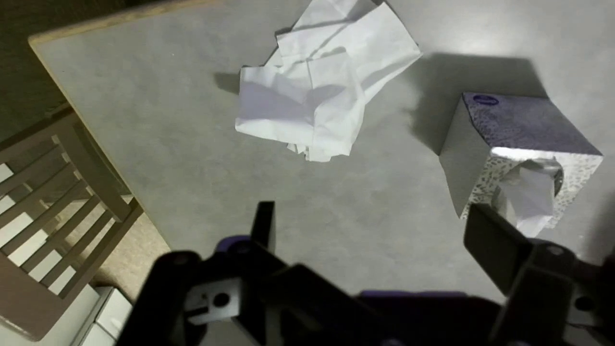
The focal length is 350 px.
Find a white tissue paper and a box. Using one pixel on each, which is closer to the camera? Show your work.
White tissue paper: pixel (524, 203), depth ~ 34.7 cm
Box: pixel (509, 130), depth ~ 39.6 cm
Depths: 34.7 < 39.6
Closer: white tissue paper
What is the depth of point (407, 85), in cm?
47.5
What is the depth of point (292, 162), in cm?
58.3
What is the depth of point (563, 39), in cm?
41.8
